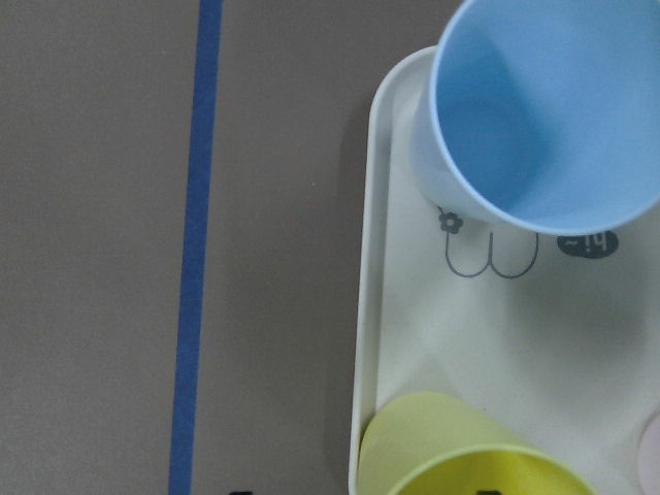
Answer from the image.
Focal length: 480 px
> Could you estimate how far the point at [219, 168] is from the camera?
211 millimetres
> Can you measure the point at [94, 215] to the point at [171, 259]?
38 millimetres
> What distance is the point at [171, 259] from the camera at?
210 millimetres
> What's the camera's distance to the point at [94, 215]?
209 millimetres
